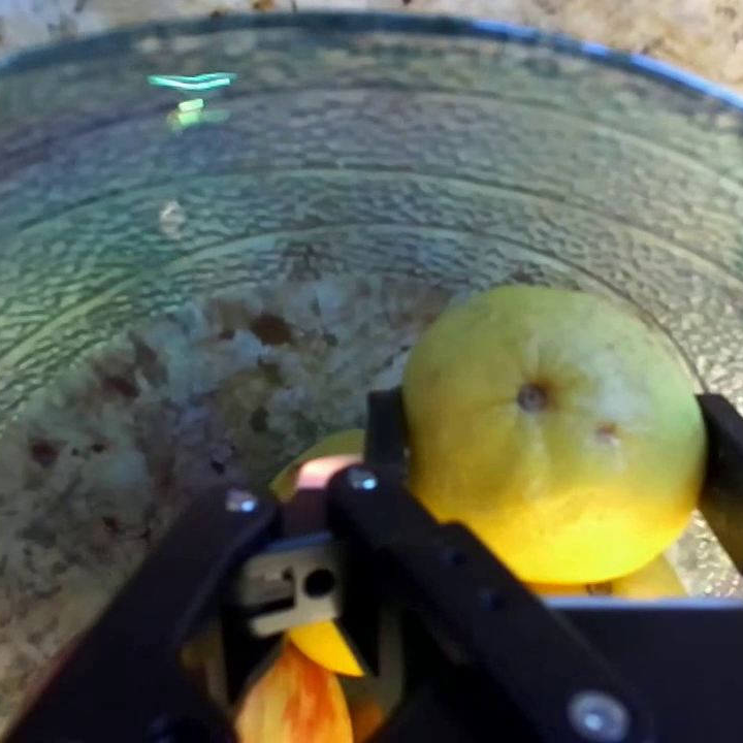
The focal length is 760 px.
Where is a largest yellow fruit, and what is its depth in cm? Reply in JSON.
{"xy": [555, 424], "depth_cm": 13.9}
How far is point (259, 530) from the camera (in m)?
0.112
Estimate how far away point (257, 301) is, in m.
0.201
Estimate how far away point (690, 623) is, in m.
0.094
